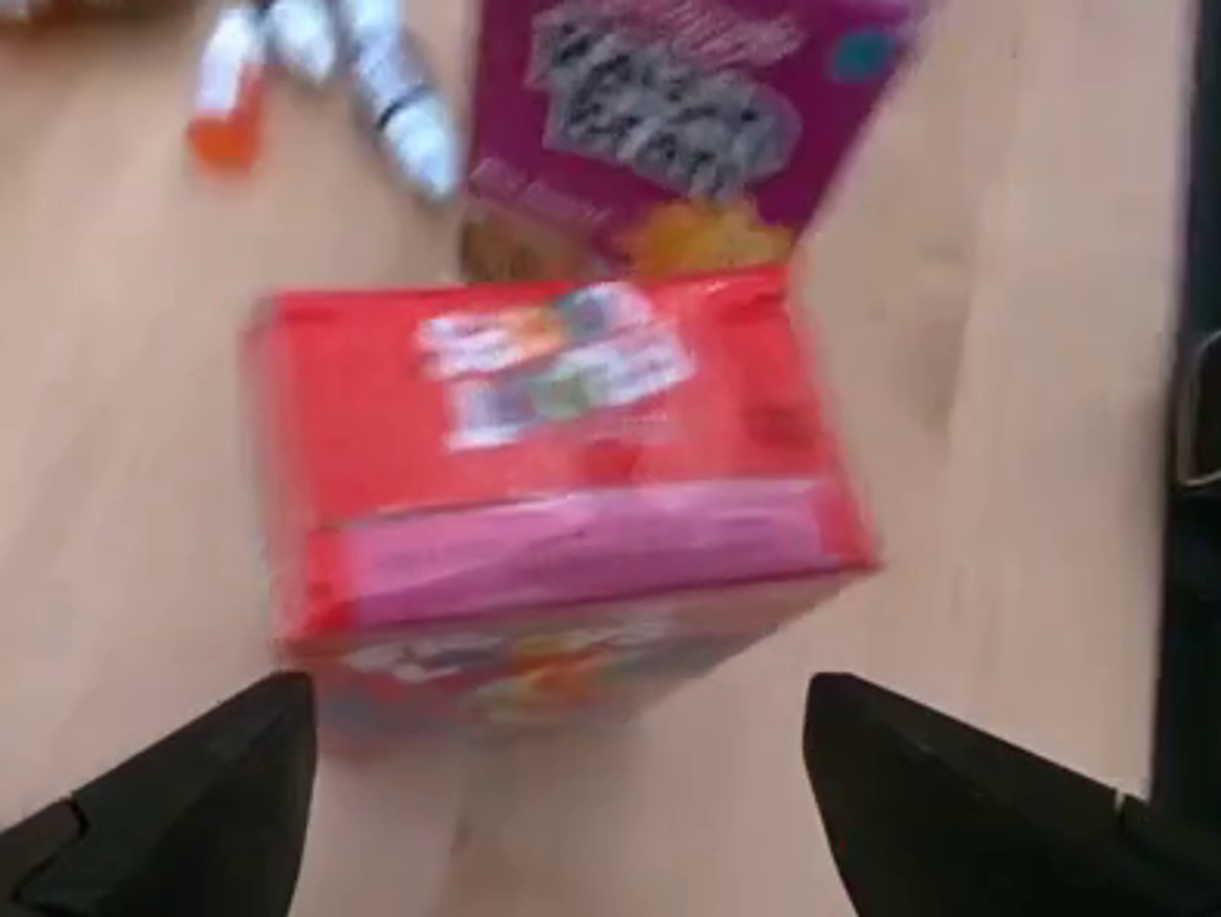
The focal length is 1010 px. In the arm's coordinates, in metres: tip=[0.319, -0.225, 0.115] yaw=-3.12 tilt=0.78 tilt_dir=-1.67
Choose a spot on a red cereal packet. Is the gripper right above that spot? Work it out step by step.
Red cereal packet: pixel (562, 494)
Spot straight below the gripper: (460, 865)
Error right in the picture ≈ -0.001 m
Error up in the picture ≈ 0.024 m
Picture right, in the arm's axes = (cos(yaw), sin(yaw)) = (cos(-3.12), sin(-3.12)) = (-1.000, -0.022)
Picture up, in the arm's axes = (-sin(yaw), cos(yaw)) = (0.022, -1.000)
Move = error right × picture right + error up × picture up = -0.001 × (-1.000, -0.022) + 0.024 × (0.022, -1.000) = (0.002, -0.024) m
New position = tip + move = (0.319, -0.225) + (0.002, -0.024) = (0.321, -0.249) m
Length of the move = √(0.002² + (-0.024)²) = 0.024 m
Lined up (within 0.02 m)? 0.024 ≥ 0.02, so no
